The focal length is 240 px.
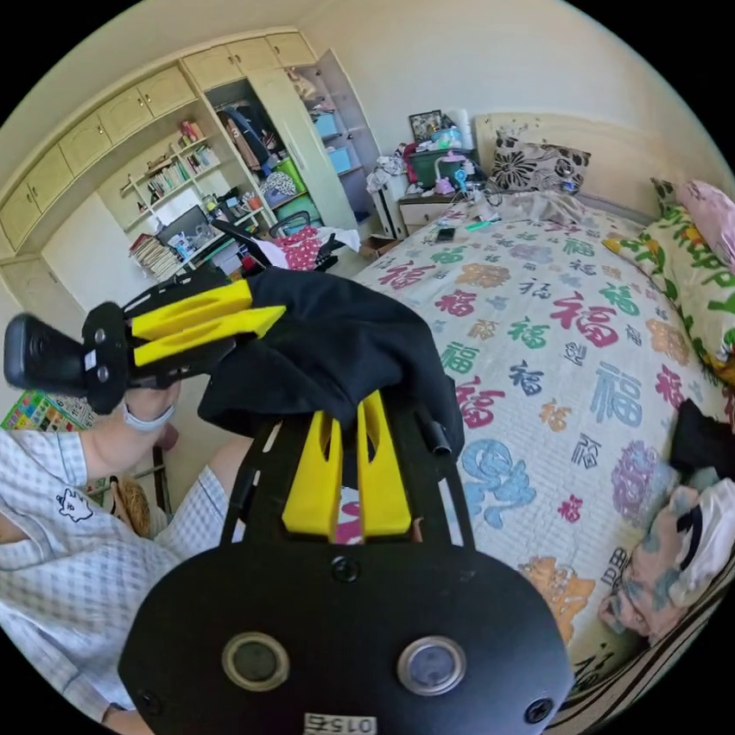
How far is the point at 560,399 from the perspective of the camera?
418mm

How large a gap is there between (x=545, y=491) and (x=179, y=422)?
7.799 feet

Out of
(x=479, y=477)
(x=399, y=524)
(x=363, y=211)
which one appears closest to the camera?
(x=399, y=524)

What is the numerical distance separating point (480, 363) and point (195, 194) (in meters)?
2.928

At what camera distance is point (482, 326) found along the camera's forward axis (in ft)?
2.044

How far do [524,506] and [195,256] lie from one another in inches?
103.02

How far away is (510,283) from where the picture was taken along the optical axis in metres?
0.709

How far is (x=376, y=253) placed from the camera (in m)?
2.014

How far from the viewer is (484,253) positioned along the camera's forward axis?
88.8 cm

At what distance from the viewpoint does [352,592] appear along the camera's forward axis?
3.7 cm

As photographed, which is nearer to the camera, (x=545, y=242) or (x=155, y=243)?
(x=545, y=242)

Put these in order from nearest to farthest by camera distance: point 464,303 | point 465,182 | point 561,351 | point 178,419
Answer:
point 561,351 → point 464,303 → point 465,182 → point 178,419

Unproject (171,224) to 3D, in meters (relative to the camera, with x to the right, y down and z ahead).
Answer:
(-1.856, -1.439, 1.644)

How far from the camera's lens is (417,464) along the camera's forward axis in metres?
0.074

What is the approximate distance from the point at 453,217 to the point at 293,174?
1.691 meters

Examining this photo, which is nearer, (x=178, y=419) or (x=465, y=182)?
(x=465, y=182)

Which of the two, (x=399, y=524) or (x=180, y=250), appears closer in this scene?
(x=399, y=524)

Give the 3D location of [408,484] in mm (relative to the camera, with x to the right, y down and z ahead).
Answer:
(13, 35, 67)

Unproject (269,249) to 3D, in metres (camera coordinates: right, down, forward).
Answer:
(-0.518, -0.650, 1.173)

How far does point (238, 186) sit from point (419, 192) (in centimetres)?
173.1

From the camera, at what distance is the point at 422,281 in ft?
2.820

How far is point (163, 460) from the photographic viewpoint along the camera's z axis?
1432mm

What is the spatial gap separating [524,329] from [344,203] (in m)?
2.510
